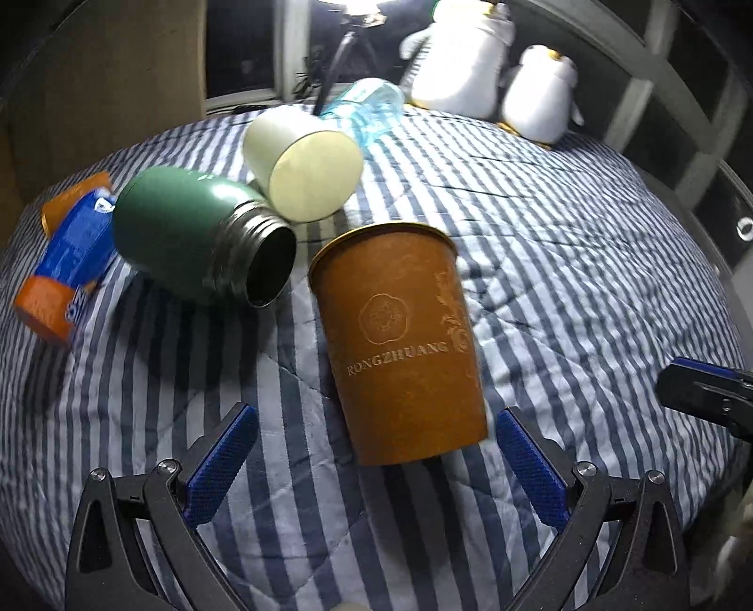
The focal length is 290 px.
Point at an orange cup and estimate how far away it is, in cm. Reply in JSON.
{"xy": [385, 285], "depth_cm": 10.3}
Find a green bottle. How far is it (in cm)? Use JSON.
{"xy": [200, 232], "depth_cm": 11.5}
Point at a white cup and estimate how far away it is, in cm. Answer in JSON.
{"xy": [307, 166], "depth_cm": 16.9}
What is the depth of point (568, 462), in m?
0.068
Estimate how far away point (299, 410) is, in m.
0.136
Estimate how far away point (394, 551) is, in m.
0.103
